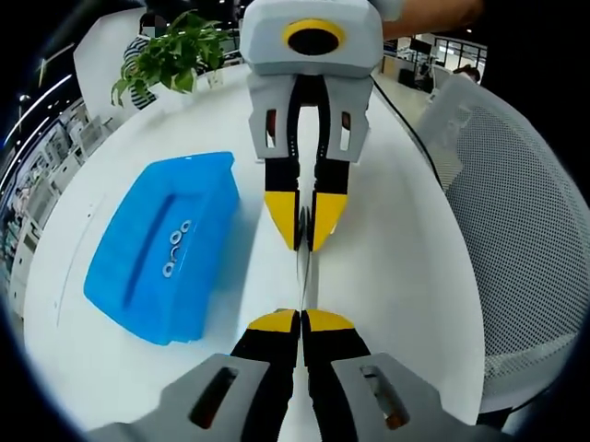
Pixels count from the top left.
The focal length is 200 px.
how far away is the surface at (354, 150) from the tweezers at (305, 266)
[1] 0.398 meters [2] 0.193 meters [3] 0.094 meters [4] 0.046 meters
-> [3]
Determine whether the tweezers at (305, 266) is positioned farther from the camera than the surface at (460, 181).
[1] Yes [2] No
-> [2]
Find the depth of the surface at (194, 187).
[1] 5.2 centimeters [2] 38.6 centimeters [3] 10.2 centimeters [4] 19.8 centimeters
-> [4]
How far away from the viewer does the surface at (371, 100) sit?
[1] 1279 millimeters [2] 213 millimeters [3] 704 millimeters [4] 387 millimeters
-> [4]
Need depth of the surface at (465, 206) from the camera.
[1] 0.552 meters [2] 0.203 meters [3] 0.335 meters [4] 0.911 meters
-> [2]
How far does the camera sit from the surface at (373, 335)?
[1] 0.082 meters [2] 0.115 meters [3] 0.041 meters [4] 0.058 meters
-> [2]
